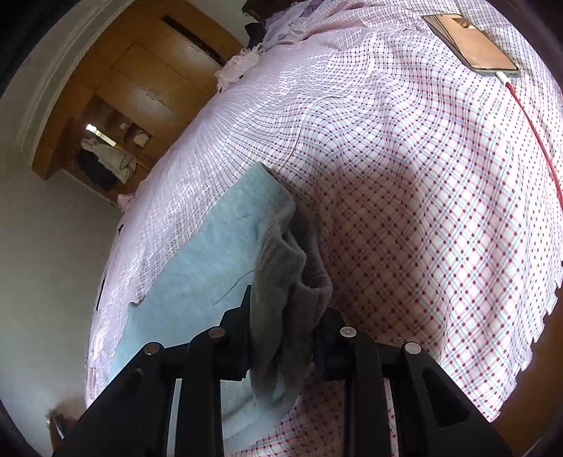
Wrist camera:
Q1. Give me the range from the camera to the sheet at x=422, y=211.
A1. roughly 3.9 in

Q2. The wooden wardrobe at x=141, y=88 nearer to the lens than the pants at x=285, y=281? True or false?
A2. false

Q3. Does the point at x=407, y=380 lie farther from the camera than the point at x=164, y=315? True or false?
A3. false

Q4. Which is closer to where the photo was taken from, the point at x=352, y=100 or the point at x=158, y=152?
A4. the point at x=352, y=100

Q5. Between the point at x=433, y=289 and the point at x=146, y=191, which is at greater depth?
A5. the point at x=146, y=191

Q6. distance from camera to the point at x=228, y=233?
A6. roughly 6.2 in

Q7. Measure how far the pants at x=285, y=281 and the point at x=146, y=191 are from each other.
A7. roughly 39.1 in

